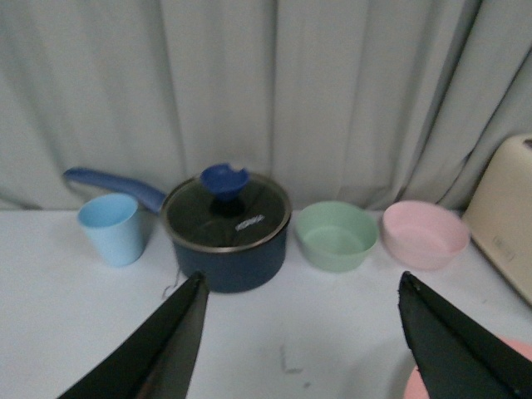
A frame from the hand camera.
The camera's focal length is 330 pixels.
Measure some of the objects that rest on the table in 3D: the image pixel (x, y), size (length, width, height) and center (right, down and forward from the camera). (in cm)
- green bowl: [333, 236], [11.7, 11.2, 4.9], [10.5, 6.2, 50.2] cm

